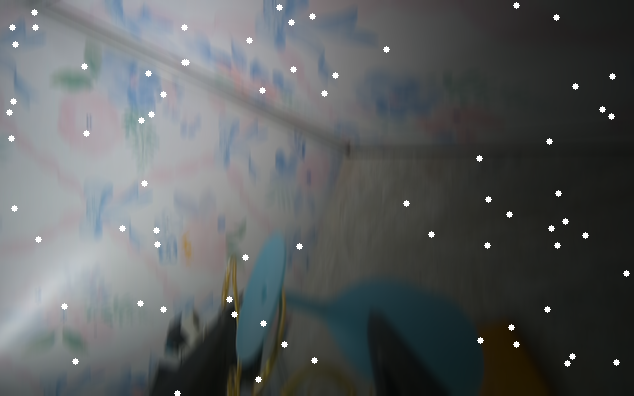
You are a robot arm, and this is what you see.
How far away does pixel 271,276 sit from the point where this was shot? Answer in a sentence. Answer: I'd say 5.6 inches.
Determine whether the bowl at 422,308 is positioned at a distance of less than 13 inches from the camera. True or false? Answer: true
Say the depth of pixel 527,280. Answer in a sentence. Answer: I'd estimate 10.8 inches.
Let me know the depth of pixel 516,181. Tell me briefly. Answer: Approximately 12.3 inches.
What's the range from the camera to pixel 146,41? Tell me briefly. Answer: Close to 20.9 inches.
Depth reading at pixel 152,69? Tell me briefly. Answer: 23.7 inches or so.
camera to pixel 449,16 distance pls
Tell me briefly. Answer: Around 8.2 inches.
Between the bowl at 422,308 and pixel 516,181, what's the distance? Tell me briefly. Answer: 10.9 inches
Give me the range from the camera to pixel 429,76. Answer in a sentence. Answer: The camera is 11.7 inches from pixel 429,76.
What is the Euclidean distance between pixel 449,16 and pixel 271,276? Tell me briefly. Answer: About 10.6 inches.
